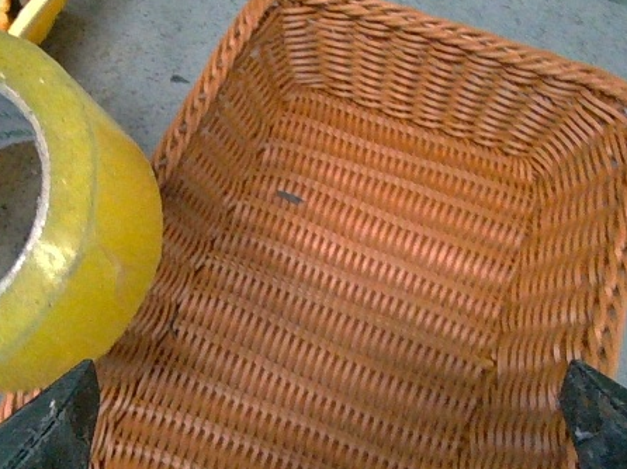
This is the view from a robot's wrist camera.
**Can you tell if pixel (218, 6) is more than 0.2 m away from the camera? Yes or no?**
Yes

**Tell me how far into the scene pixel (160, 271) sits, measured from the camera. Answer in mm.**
289 mm

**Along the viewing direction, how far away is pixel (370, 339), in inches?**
12.0 in

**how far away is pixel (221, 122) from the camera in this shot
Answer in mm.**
318 mm

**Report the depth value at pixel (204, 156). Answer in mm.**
308 mm

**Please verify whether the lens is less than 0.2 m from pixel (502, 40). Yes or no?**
No

